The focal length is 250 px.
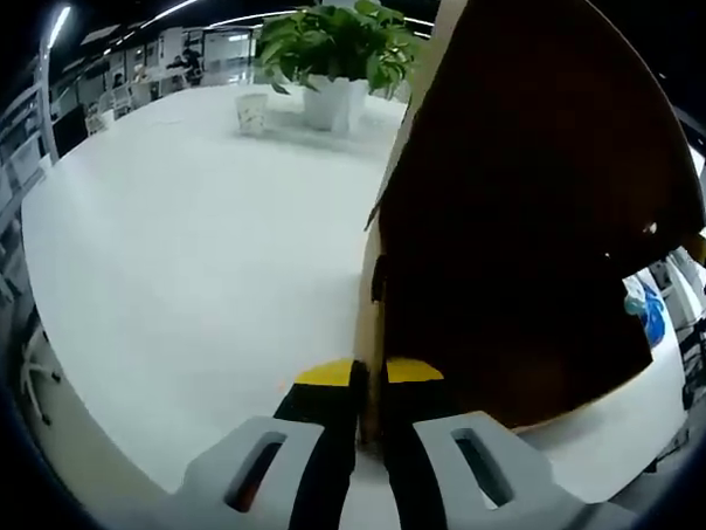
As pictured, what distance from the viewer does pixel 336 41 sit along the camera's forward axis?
30.9 cm

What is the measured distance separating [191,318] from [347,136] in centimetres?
45.3

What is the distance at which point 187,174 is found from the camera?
0.317 metres

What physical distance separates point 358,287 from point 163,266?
20.5cm

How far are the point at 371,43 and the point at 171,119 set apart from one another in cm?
66.0

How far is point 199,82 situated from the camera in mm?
3605

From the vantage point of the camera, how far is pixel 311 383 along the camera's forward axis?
87 mm

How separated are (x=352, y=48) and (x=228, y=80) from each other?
5.893 meters

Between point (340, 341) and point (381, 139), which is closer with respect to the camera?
point (340, 341)

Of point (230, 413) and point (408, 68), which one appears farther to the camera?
point (408, 68)

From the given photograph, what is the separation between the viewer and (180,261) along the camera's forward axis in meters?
0.212

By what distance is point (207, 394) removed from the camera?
0.141m

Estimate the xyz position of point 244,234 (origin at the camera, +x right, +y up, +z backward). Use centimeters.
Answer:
(-11.7, 3.1, -24.9)

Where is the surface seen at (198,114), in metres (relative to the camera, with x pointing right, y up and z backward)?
(-0.495, 0.461, -0.558)

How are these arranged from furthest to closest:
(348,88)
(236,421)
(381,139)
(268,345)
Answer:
(381,139)
(348,88)
(268,345)
(236,421)

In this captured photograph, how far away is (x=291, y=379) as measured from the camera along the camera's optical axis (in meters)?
0.162

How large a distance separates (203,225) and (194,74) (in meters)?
6.174

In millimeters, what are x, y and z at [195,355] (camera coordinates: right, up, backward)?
(-124, -73, -158)

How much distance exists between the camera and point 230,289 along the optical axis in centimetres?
20.2

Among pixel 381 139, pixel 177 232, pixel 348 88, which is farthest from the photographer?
pixel 381 139

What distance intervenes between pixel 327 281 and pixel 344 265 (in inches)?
1.01

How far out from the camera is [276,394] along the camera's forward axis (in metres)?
0.153

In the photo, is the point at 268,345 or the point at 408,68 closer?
the point at 268,345
